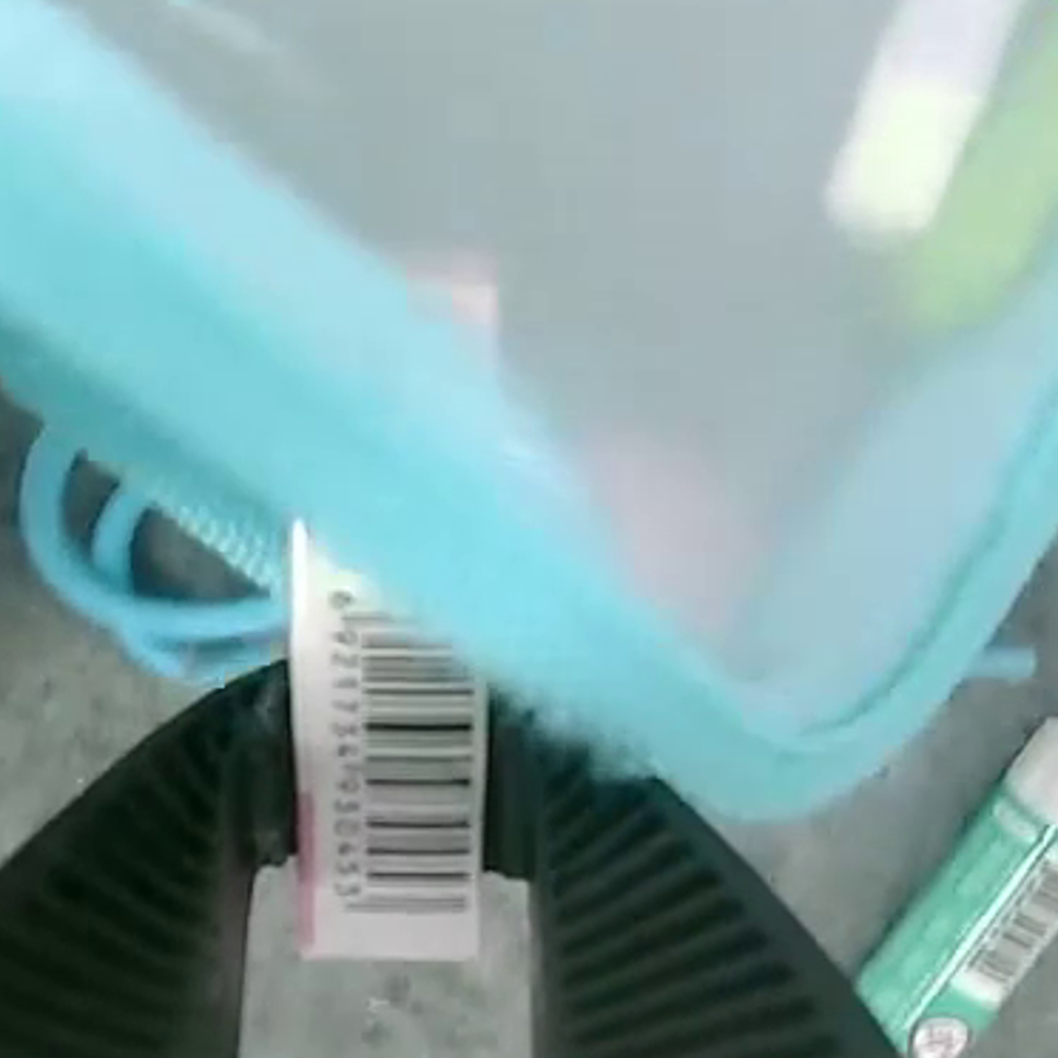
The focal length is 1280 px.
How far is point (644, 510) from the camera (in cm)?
19.1
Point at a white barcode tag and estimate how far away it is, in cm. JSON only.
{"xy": [388, 817], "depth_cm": 11.7}
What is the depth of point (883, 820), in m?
0.210
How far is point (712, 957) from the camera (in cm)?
9.0
